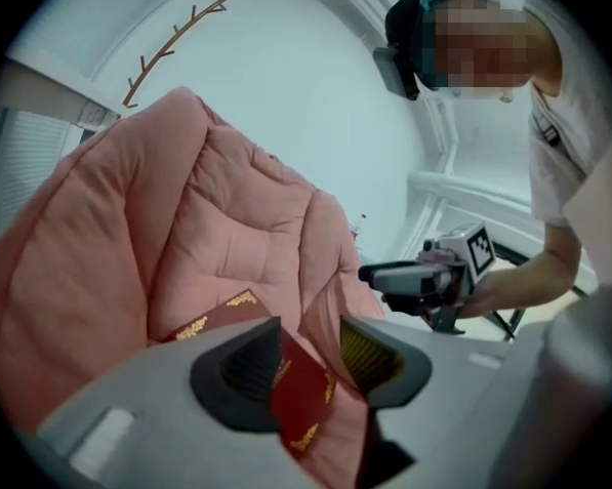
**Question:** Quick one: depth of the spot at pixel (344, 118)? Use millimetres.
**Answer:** 1130 mm

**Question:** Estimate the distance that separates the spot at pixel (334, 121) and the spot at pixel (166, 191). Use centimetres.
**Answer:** 140.4 cm

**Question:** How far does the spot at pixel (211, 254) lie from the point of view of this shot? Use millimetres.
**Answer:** 291 mm

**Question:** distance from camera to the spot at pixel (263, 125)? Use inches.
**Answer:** 34.7 in

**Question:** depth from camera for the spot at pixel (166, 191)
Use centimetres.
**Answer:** 19.8 cm

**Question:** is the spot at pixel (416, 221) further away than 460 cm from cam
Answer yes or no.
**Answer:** no

